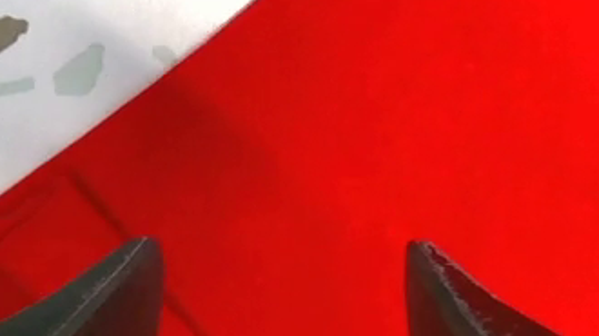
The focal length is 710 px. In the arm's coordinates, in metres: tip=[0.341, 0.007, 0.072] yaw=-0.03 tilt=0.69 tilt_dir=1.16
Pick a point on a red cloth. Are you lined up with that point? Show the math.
Red cloth: at (581, 60)
Going straight down, the gripper lands at: (226, 178)
Offset right in the image ≈ 0.119 m
Offset up in the image ≈ 0.032 m
Image right, in the arm's axes = (cos(yaw), sin(yaw)) = (cos(-0.03), sin(-0.03)) = (1.000, -0.030)
Image up, in the arm's axes = (-sin(yaw), cos(yaw)) = (0.030, 1.000)
Move = offset right · image right + offset up · image up = 0.119 · (1.000, -0.030) + 0.032 · (0.030, 1.000) = (0.120, 0.028) m
New position = tip + move = (0.341, 0.007) + (0.120, 0.028) = (0.461, 0.035) m
Length of the move = √(0.120² + 0.028²) = 0.123 m
Lined up (within 0.02 m)? 0.123 ≥ 0.02, so no
